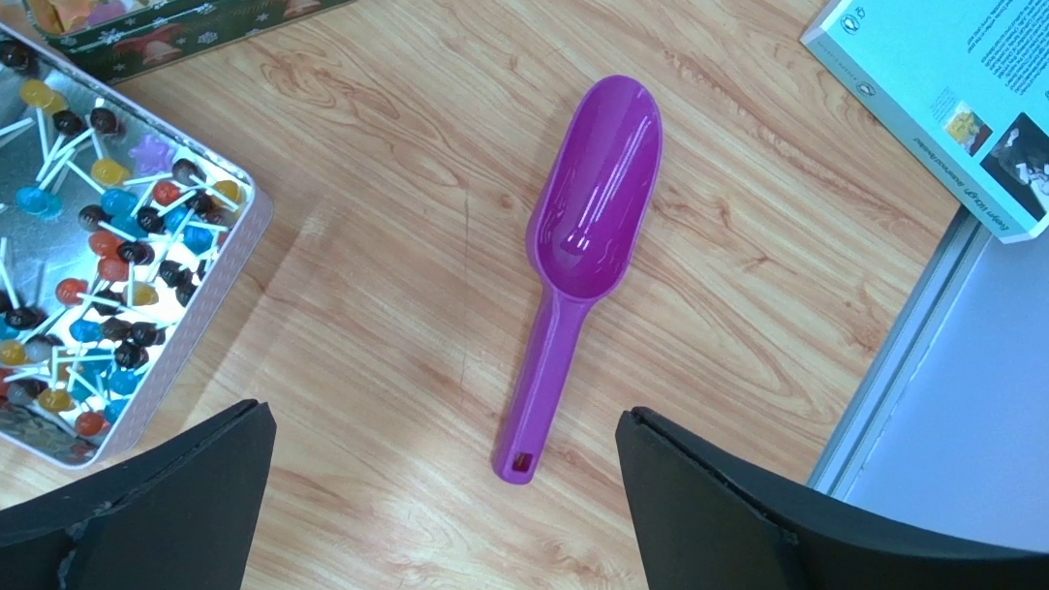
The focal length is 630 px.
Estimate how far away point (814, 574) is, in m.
0.070
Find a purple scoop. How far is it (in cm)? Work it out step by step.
Position in the image: (580, 255)
Endpoints: (495, 443), (644, 87)
Size in pixels = sqrt((644 - 495)^2 + (443 - 87)^2) = 386 px
Real size ≈ 21.6 cm
Depth = focal length * real size / size in pixels = 630 * 21.6 / 386 = 35.3 cm
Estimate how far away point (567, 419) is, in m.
0.383
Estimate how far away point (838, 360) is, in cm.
40.5
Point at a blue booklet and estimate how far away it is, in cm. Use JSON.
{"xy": [985, 87], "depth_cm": 38.8}
